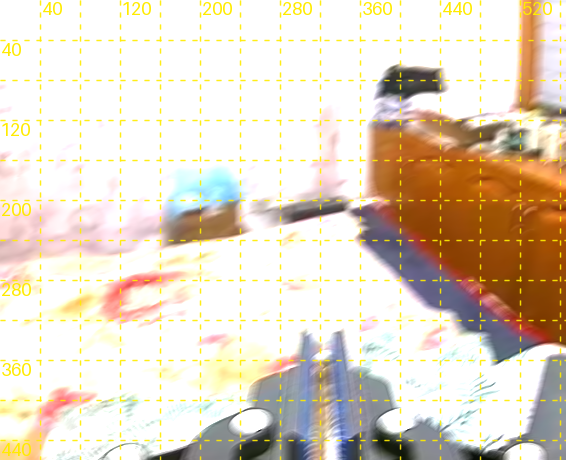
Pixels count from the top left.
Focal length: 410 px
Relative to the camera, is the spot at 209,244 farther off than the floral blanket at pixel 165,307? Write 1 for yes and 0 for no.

1

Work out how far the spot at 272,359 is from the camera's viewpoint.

Roughly 0.86 m.

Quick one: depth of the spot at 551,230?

Roughly 1.22 m.

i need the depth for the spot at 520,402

Roughly 0.36 m.

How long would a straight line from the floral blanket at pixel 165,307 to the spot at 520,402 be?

Roughly 0.92 m.

